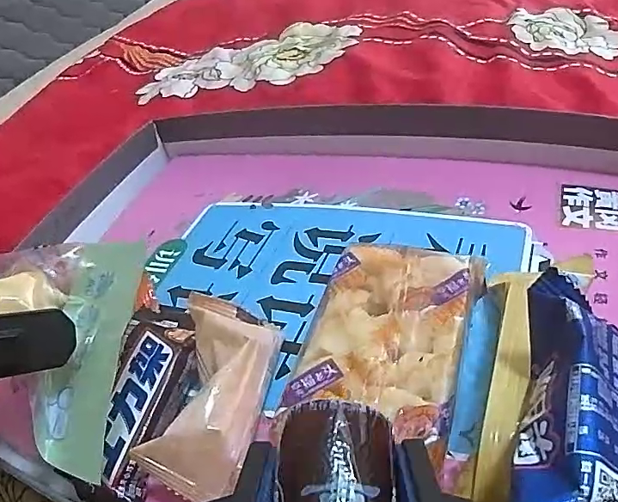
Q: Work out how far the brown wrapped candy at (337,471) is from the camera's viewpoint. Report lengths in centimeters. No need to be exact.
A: Relative to the camera, the brown wrapped candy at (337,471) sits at a depth of 10 centimeters.
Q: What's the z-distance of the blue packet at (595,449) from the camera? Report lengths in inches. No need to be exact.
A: The distance between the lens and the blue packet at (595,449) is 3 inches.
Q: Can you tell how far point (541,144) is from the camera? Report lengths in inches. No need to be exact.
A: The camera is separated from point (541,144) by 9 inches.
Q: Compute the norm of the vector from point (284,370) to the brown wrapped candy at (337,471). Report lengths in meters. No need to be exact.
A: Measured in 3D, the distance from point (284,370) to the brown wrapped candy at (337,471) is 0.09 meters.
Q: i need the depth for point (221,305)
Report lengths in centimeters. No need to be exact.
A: The z-distance from the camera to point (221,305) is 18 centimeters.
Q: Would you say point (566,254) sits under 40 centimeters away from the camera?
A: Yes.
